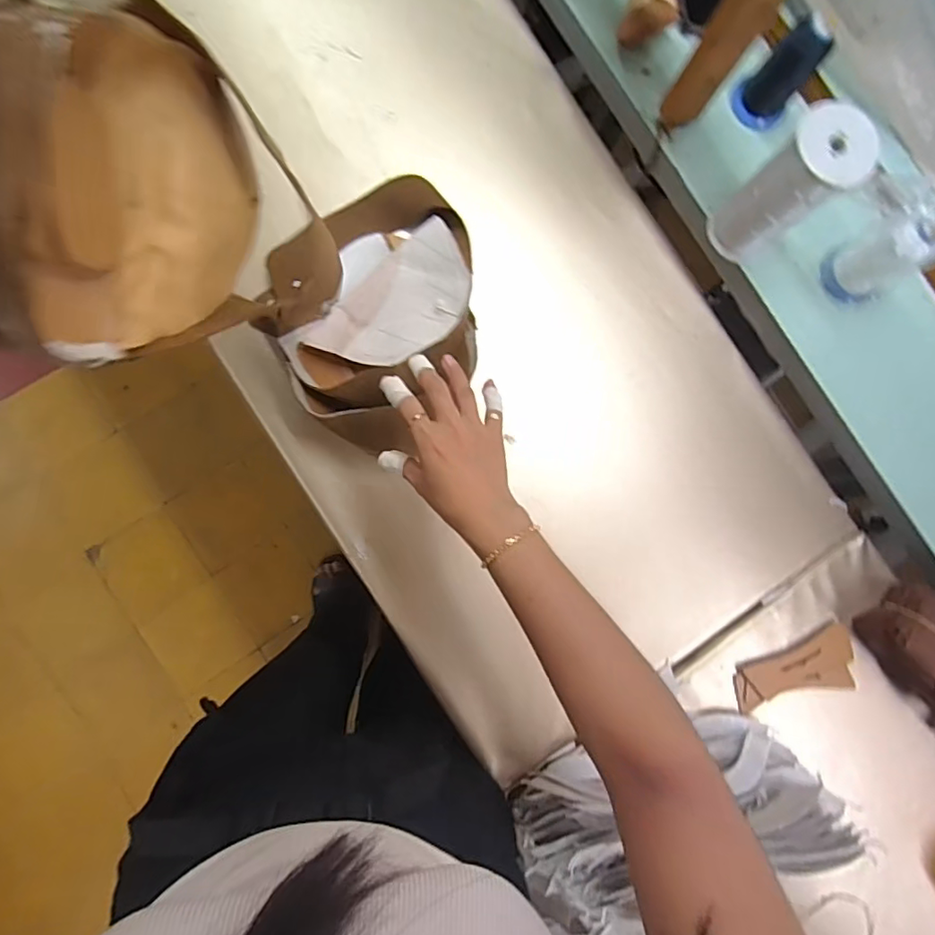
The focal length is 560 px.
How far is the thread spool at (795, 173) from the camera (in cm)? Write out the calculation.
Edges: (866, 114), (723, 258)
Actual span ≈ 21.4 cm
Span in the image = √((866 − 723)² + (258 − 114)²) = 203 px
Depth = focal length × actual span ÷ span in the image = 560 × 21.4 ÷ 203 = 59.0 cm
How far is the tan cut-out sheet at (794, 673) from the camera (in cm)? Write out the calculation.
Edges: (733, 681), (854, 652)
Actual span ≈ 14.4 cm
Span in the image = √((854 − 733)² + (681 − 652)²) = 124 px
Depth = focal length × actual span ÷ span in the image = 560 × 14.4 ÷ 124 = 65.0 cm
